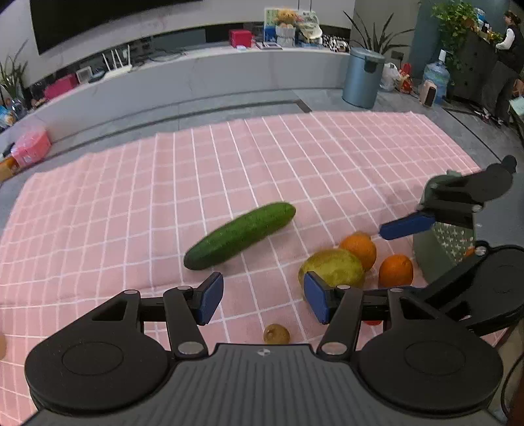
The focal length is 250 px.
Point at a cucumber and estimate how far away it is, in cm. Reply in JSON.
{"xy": [239, 236], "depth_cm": 28.2}
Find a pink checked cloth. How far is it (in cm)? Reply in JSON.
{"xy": [138, 203], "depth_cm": 35.2}
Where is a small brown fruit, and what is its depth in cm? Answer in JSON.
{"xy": [277, 333], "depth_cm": 22.3}
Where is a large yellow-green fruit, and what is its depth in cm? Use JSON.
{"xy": [332, 267], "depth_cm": 22.3}
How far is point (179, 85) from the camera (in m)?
1.34
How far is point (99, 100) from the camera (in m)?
1.21
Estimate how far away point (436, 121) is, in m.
1.46
